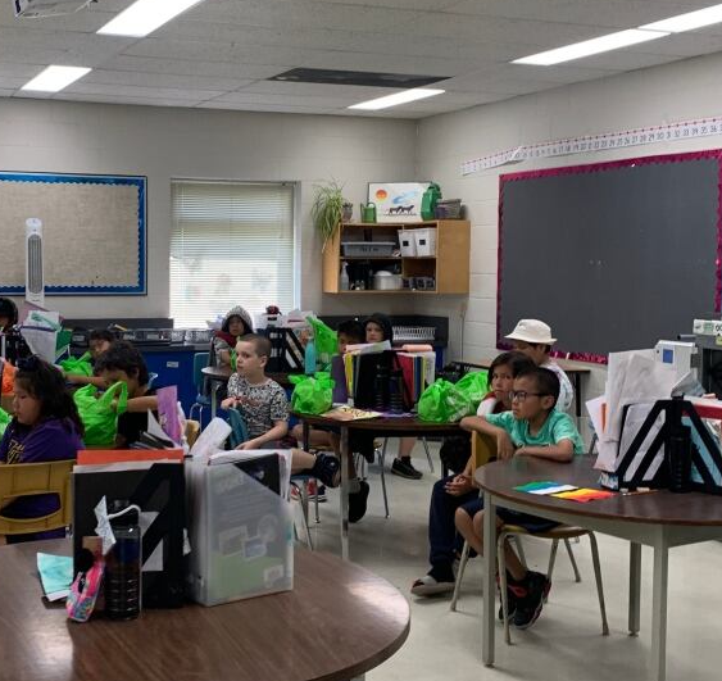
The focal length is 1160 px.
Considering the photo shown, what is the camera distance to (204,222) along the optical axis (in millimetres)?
10256

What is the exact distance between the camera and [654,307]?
7740 millimetres

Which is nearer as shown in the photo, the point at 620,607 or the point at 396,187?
the point at 620,607

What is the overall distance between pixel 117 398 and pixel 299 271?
5588mm

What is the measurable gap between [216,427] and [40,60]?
18.8 ft

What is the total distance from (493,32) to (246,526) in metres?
4.80

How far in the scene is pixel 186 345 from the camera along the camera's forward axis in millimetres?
9556

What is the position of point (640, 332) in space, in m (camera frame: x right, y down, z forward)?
(1.87, -0.05, 7.86)

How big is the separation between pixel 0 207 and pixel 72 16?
11.4ft

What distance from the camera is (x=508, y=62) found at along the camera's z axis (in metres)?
7.64

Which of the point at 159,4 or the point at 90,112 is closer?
the point at 159,4

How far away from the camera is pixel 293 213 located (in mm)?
10570

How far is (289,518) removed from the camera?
8.41ft

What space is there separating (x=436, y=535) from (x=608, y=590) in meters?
0.85

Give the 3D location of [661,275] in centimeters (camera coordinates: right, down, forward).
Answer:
(195, -42, 768)

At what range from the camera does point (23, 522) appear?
392cm

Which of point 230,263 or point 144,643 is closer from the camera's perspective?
point 144,643

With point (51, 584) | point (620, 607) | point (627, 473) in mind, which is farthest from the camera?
point (620, 607)

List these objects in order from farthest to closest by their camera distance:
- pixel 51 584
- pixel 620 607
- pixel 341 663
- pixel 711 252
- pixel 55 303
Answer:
pixel 55 303
pixel 711 252
pixel 620 607
pixel 51 584
pixel 341 663

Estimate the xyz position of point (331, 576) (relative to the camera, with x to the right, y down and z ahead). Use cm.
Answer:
(-7, 55, 269)

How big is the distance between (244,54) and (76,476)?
5453mm

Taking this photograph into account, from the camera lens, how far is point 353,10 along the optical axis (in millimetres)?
6080

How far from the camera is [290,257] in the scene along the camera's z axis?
34.8 ft
